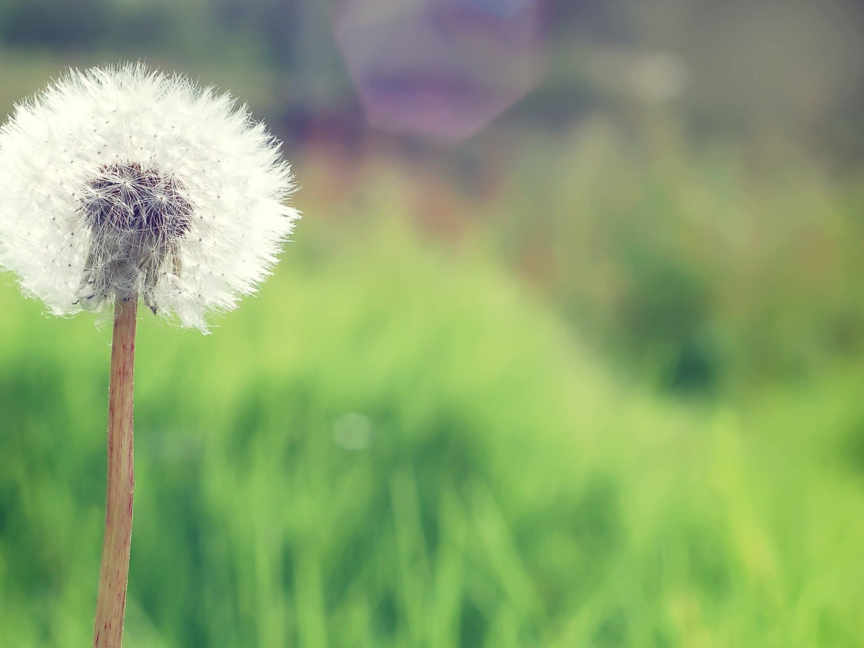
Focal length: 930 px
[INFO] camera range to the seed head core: 12.7 cm
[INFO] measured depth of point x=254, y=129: 14.1 cm
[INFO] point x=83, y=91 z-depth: 13.9 cm
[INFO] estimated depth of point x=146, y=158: 13.2 cm
